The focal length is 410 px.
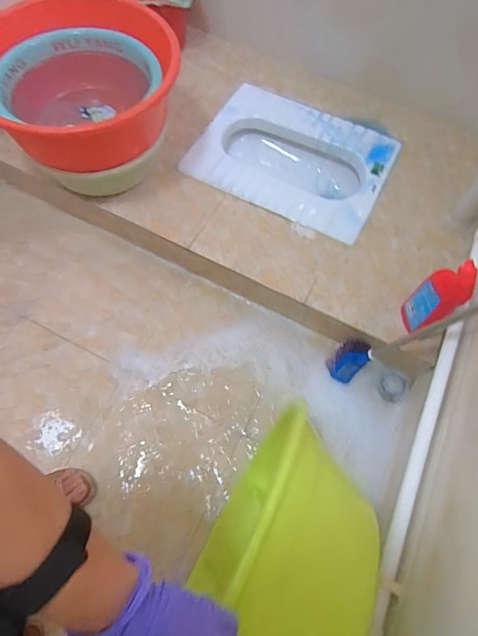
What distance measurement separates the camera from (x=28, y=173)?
1.02 m

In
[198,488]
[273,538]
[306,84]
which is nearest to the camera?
[273,538]

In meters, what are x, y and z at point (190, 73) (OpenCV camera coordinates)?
(-0.140, -0.703, 1.142)

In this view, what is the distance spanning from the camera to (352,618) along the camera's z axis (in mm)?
460

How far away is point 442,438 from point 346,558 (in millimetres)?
293

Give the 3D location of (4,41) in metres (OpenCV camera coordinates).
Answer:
(-0.497, -0.587, 0.840)

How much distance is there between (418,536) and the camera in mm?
629

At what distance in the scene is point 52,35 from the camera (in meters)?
0.87

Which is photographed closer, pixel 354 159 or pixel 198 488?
pixel 198 488

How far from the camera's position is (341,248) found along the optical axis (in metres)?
0.94

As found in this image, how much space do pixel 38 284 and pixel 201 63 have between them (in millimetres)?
778

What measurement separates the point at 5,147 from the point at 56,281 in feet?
1.15

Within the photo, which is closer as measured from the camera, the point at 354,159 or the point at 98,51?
the point at 98,51

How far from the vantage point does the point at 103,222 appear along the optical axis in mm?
1078

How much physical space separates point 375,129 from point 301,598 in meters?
1.06

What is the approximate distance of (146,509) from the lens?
834 millimetres

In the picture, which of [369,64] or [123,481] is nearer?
[123,481]

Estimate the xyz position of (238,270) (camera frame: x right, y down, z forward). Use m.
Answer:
(-0.001, -0.109, 0.922)

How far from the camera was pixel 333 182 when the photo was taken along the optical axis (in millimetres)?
1141

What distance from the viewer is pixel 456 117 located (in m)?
1.02

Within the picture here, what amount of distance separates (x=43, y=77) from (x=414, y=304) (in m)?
0.95

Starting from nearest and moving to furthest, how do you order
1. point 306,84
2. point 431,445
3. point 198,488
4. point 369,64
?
point 431,445, point 198,488, point 369,64, point 306,84

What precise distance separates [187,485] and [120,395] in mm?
238
